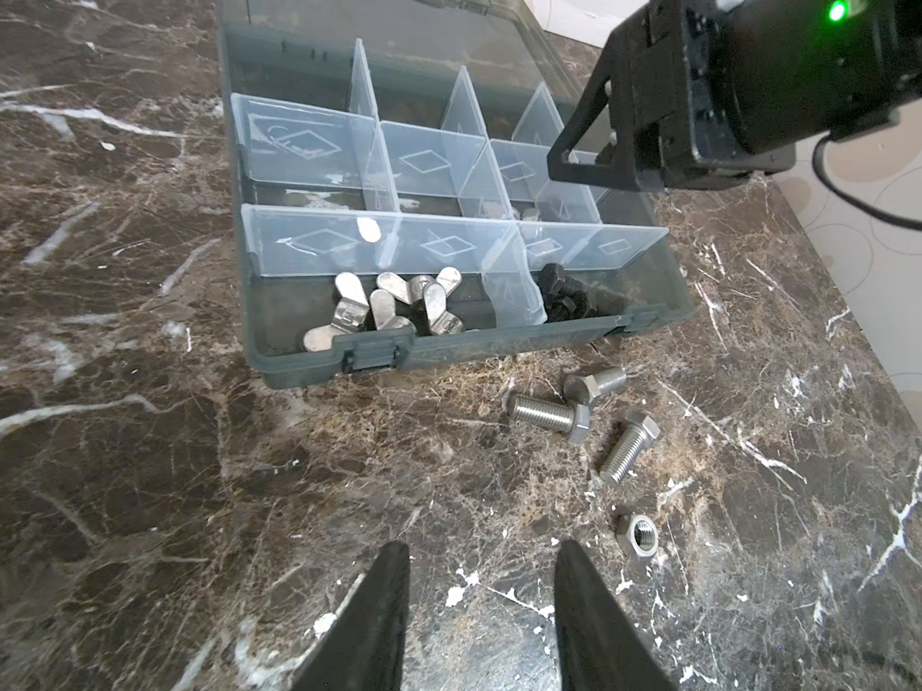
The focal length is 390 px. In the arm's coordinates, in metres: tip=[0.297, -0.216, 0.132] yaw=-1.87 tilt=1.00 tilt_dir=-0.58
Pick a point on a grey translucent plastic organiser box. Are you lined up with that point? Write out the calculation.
Grey translucent plastic organiser box: at (310, 147)
Going straight down, the gripper lands at: (383, 558)
Offset right in the image: about -0.073 m
Offset up in the image: about 0.202 m
Image right, in the arm's axes = (cos(yaw), sin(yaw)) = (cos(-1.87), sin(-1.87)) = (-0.295, -0.956)
Image up, in the arm's axes = (-sin(yaw), cos(yaw)) = (0.956, -0.295)
Move = offset right * image right + offset up * image up = -0.073 * (-0.295, -0.956) + 0.202 * (0.956, -0.295) = (0.215, 0.010) m
Goal = tip + move = (0.297, -0.216) + (0.215, 0.010) = (0.512, -0.206) m
Length of the move = sqrt(0.215^2 + 0.010^2) = 0.215 m
Lined up (within 0.02 m)? 0.215 >= 0.02, so no
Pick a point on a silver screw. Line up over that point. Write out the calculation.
Silver screw: at (641, 430)
Going straight down, the gripper lands at: (383, 558)
Offset right in the image: about 0.165 m
Offset up in the image: about 0.073 m
Image right, in the arm's axes = (cos(yaw), sin(yaw)) = (cos(-1.87), sin(-1.87)) = (-0.295, -0.956)
Image up, in the arm's axes = (-sin(yaw), cos(yaw)) = (0.956, -0.295)
Move = offset right * image right + offset up * image up = 0.165 * (-0.295, -0.956) + 0.073 * (0.956, -0.295) = (0.021, -0.179) m
Goal = tip + move = (0.297, -0.216) + (0.021, -0.179) = (0.318, -0.395) m
Length of the move = sqrt(0.021^2 + (-0.179)^2) = 0.180 m
Lined up to begin with (within 0.02 m)? 0.180 >= 0.02, so no
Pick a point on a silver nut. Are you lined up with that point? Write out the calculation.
Silver nut: at (637, 534)
Going straight down, the gripper lands at: (383, 558)
Offset right in the image: about 0.165 m
Offset up in the image: about 0.012 m
Image right, in the arm's axes = (cos(yaw), sin(yaw)) = (cos(-1.87), sin(-1.87)) = (-0.295, -0.956)
Image up, in the arm's axes = (-sin(yaw), cos(yaw)) = (0.956, -0.295)
Move = offset right * image right + offset up * image up = 0.165 * (-0.295, -0.956) + 0.012 * (0.956, -0.295) = (-0.037, -0.161) m
Goal = tip + move = (0.297, -0.216) + (-0.037, -0.161) = (0.260, -0.377) m
Length of the move = sqrt((-0.037)^2 + (-0.161)^2) = 0.165 m
Lined up (within 0.02 m)? 0.165 >= 0.02, so no
